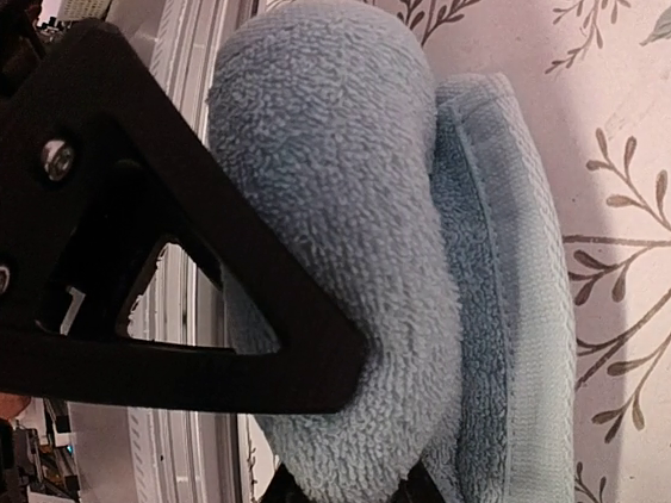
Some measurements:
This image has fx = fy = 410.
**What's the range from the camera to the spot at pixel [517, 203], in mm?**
About 89mm

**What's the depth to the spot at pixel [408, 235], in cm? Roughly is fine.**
About 7cm

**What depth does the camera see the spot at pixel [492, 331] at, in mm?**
About 90mm

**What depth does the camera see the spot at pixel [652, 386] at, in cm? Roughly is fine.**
About 7cm

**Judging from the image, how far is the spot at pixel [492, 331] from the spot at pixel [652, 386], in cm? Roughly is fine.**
About 4cm

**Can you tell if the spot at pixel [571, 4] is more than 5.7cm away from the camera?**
Yes

